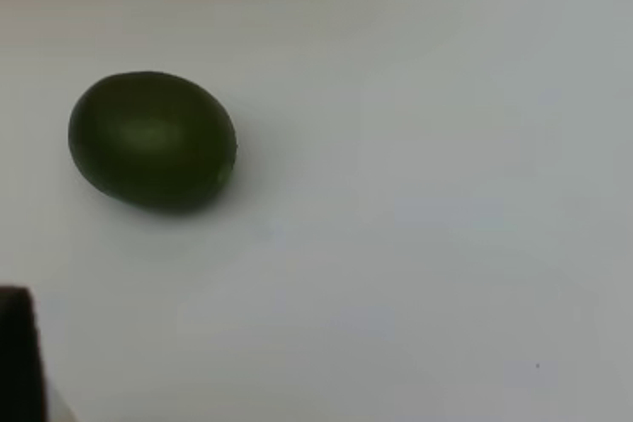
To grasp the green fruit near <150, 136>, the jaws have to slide left.
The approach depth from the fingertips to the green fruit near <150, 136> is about 286 millimeters.
